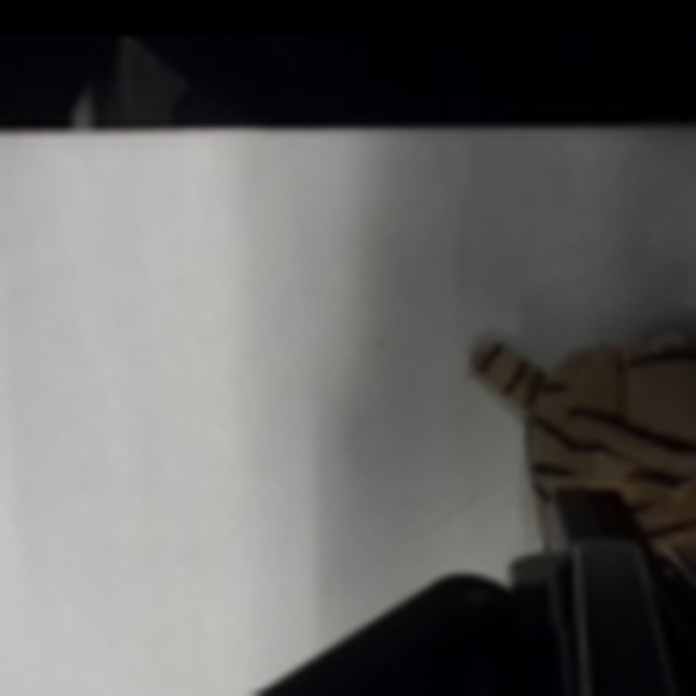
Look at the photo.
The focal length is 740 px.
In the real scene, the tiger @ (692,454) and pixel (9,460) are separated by 21 centimeters, point to point.
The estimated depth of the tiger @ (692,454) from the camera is 19 centimeters.
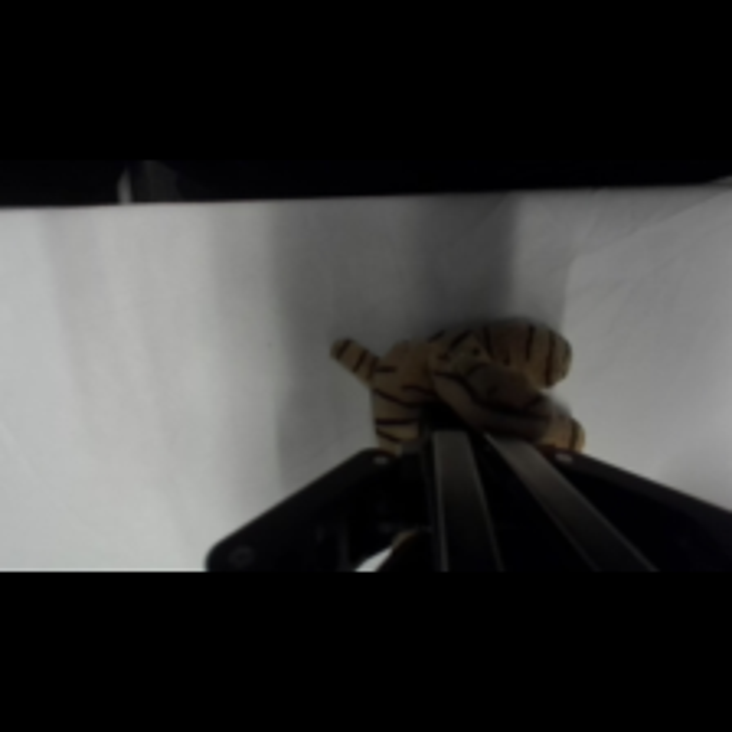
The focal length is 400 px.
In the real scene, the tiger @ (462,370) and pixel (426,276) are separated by 6 centimeters, point to point.
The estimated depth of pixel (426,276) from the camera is 18 centimeters.
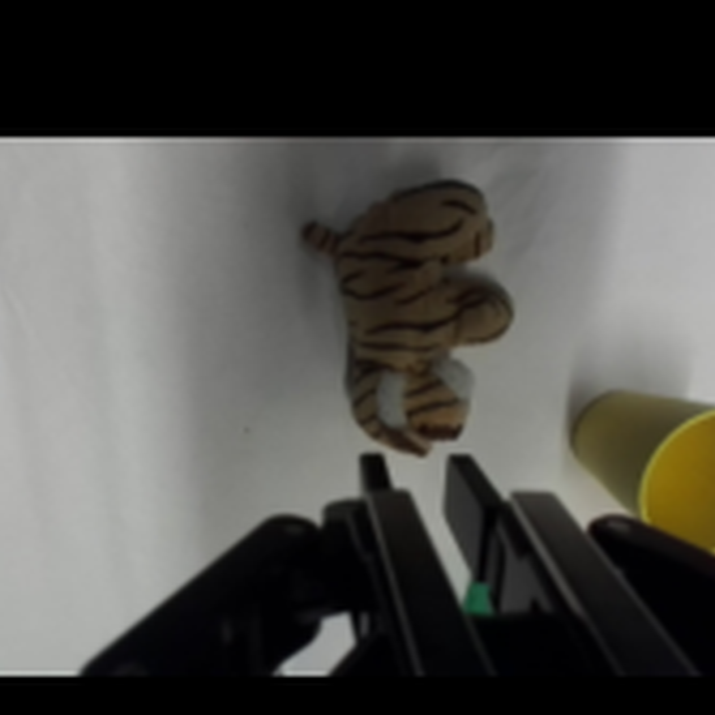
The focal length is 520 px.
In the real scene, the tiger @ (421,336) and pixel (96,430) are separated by 20 centimeters, point to point.
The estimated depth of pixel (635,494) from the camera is 27 centimeters.
